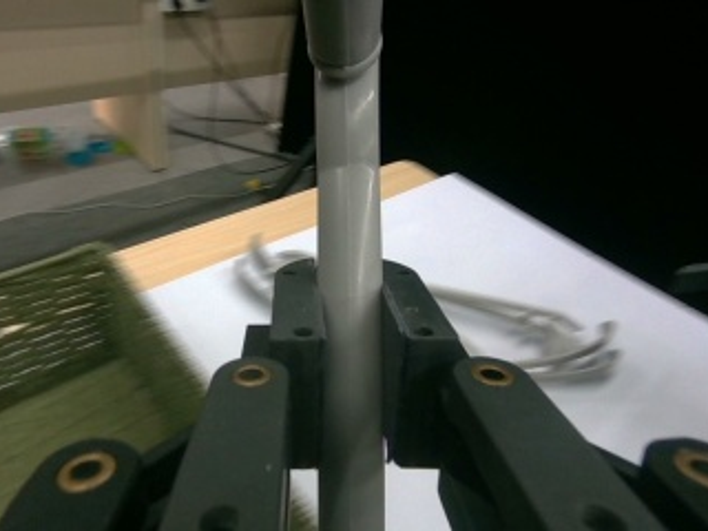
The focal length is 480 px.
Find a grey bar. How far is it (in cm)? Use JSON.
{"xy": [348, 275], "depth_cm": 9.2}
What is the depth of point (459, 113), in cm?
122.8
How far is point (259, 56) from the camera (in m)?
1.810
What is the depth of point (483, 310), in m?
0.550
